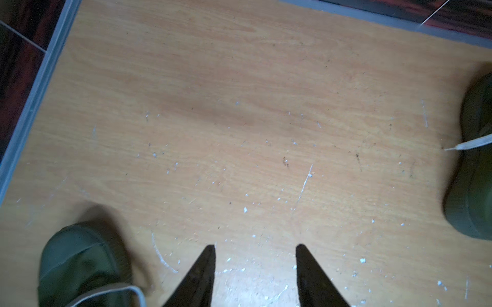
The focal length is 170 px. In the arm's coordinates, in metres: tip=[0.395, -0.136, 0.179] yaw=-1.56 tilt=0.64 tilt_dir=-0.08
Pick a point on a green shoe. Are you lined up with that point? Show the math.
Green shoe: at (86, 266)
Going straight down, the gripper lands at: (242, 209)
Offset right in the image ≈ -0.202 m
Offset up in the image ≈ -0.062 m
Image right, in the arm's axes = (cos(yaw), sin(yaw)) = (cos(-1.56), sin(-1.56)) = (0.011, -1.000)
Image up, in the arm's axes = (-sin(yaw), cos(yaw)) = (1.000, 0.011)
Move = offset right × image right + offset up × image up = -0.202 × (0.011, -1.000) + (-0.062) × (1.000, 0.011) = (-0.064, 0.201) m
Goal = tip + move = (0.395, -0.136) + (-0.064, 0.201) = (0.331, 0.065) m
Distance to move = √((-0.064)² + 0.201²) = 0.211 m
Lined up (within 0.02 m)? 0.211 ≥ 0.02, so no
